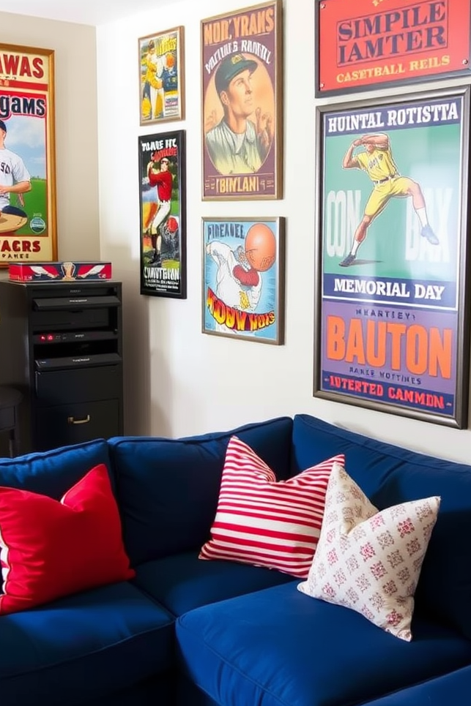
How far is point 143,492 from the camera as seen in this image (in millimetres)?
2937

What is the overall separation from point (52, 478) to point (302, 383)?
1.13m

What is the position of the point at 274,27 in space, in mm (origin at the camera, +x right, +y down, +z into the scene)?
(150, -1253, 3482)

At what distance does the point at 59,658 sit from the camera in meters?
2.32

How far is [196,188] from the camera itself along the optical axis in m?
4.00

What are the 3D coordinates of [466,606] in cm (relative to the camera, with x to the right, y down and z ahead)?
(62, 68, 241)

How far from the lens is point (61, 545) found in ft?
8.47

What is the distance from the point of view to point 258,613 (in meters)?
2.46

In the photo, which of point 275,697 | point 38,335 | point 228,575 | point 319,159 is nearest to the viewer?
point 275,697

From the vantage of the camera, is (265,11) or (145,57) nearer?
(265,11)

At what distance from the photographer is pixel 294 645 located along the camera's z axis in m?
2.27

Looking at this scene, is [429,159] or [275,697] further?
[429,159]

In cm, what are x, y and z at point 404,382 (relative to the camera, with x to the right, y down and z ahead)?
(58, 10, 308)

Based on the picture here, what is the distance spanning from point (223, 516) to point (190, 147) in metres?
1.80

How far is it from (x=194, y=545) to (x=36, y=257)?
79.1 inches

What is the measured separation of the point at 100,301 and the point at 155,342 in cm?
35

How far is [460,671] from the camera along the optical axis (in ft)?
7.15

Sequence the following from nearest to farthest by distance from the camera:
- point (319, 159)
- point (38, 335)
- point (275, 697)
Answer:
1. point (275, 697)
2. point (319, 159)
3. point (38, 335)

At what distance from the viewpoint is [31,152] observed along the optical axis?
440cm

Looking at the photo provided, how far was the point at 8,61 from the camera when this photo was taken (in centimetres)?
428

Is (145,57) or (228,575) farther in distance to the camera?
(145,57)

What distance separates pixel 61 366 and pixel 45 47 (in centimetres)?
156

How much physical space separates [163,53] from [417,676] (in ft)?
9.65
